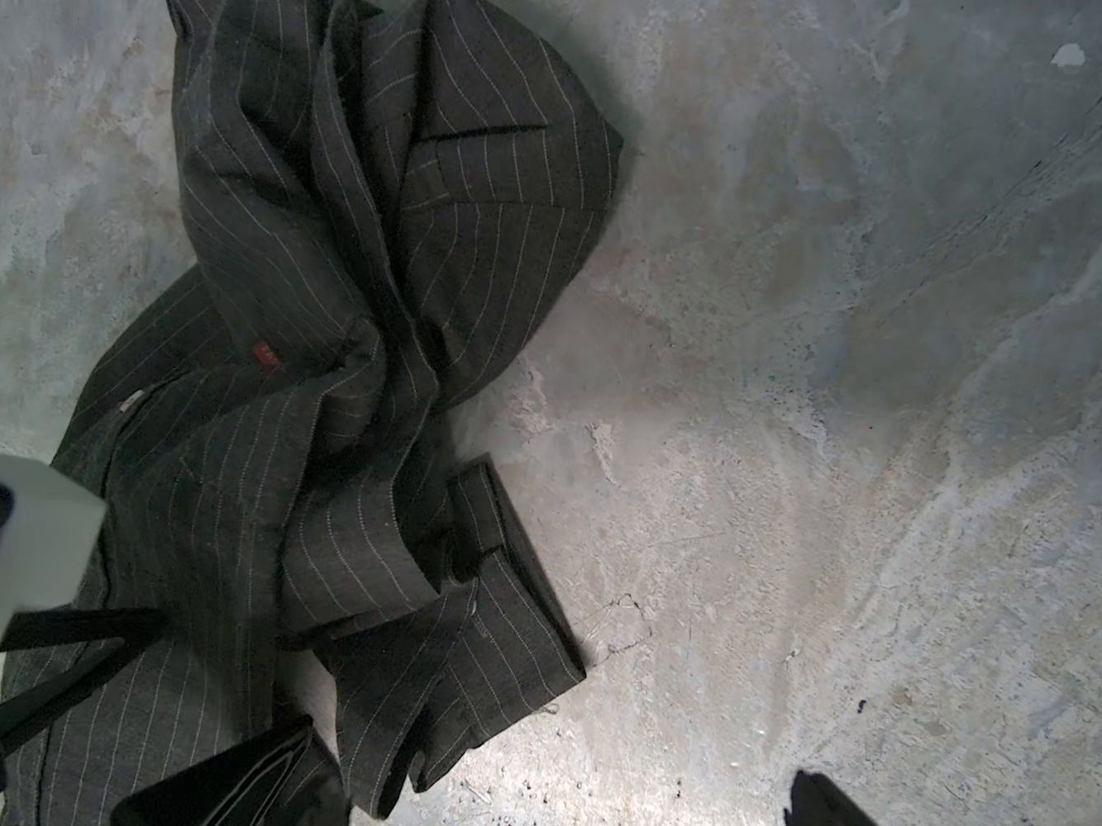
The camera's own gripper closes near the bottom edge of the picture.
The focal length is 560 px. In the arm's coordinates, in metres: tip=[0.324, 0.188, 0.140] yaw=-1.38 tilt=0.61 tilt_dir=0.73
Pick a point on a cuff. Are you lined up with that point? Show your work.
Cuff: pixel (513, 601)
Going straight down, the gripper lands at: (671, 640)
Error right in the image: about -0.065 m
Error up in the image: about 0.013 m
Image right, in the arm's axes = (cos(yaw), sin(yaw)) = (cos(-1.38), sin(-1.38)) = (0.190, -0.982)
Image up, in the arm's axes = (-sin(yaw), cos(yaw)) = (0.982, 0.190)
Move = error right * image right + error up * image up = -0.065 * (0.190, -0.982) + 0.013 * (0.982, 0.190) = (0.000, 0.066) m
New position = tip + move = (0.324, 0.188) + (0.000, 0.066) = (0.324, 0.254) m
Length of the move = sqrt(0.000^2 + 0.066^2) = 0.066 m
Lined up (within 0.02 m)? 0.066 >= 0.02, so no
